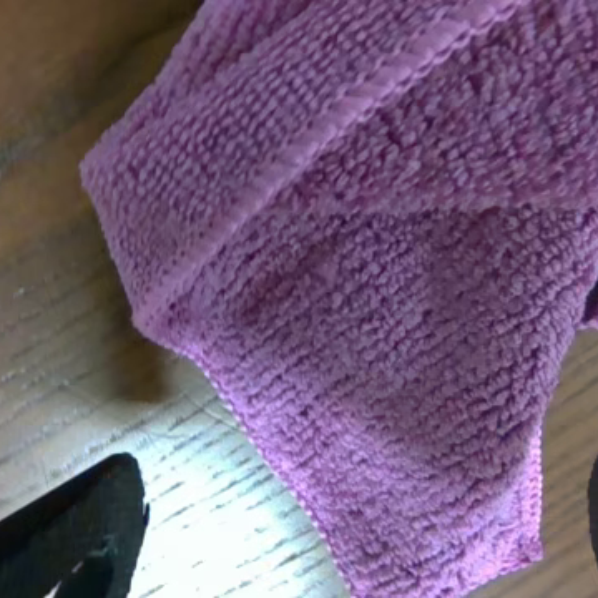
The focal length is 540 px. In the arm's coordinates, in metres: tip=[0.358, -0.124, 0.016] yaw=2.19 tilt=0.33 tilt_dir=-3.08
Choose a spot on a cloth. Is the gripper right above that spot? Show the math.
Cloth: at (417, 183)
Where the gripper would land: (348, 466)
Gap right in the picture ≈ 0.007 m
Gap up in the picture ≈ 0.053 m
Picture right, in the arm's axes = (cos(yaw), sin(yaw)) = (cos(2.19), sin(2.19)) = (-0.580, 0.814)
Picture up, in the arm's axes = (-sin(yaw), cos(yaw)) = (-0.814, -0.580)
Move = gap right × picture right + gap up × picture up = 0.007 × (-0.580, 0.814) + 0.053 × (-0.814, -0.580) = (-0.047, -0.025) m
Goal = tip + move = (0.358, -0.124) + (-0.047, -0.025) = (0.311, -0.149) m
Length of the move = √((-0.047)² + (-0.025)²) = 0.053 m
Lined up (within 0.02 m)? 0.053 ≥ 0.02, so no
